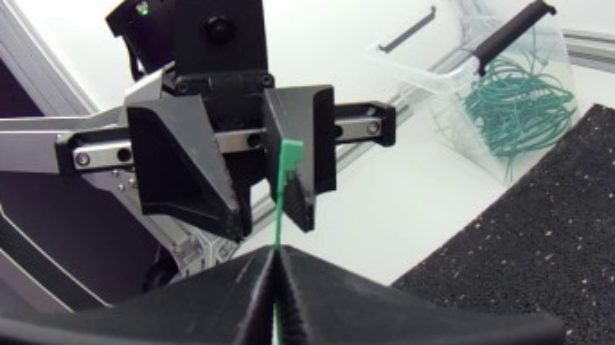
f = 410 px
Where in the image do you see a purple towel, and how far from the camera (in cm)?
This photo doesn't show any purple towel.
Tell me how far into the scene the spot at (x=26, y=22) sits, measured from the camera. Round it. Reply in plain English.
The spot at (x=26, y=22) is at a depth of 58 centimetres.
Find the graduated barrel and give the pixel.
I can't spot any graduated barrel.
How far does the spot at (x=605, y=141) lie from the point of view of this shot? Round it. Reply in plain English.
The spot at (x=605, y=141) is at a depth of 37 centimetres.
